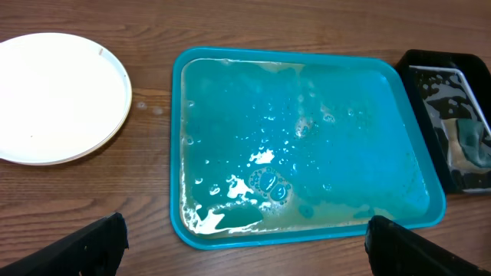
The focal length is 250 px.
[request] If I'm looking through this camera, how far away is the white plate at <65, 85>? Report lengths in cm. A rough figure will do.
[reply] 34 cm
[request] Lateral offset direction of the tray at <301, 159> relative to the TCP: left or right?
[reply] right
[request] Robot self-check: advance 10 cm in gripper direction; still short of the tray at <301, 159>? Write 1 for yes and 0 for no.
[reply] 1
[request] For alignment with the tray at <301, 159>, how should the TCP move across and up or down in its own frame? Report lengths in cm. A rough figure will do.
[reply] 8 cm right and 12 cm down
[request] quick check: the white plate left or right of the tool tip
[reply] left
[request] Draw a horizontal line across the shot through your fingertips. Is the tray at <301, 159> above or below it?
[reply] above
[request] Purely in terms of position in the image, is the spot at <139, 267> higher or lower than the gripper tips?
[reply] lower
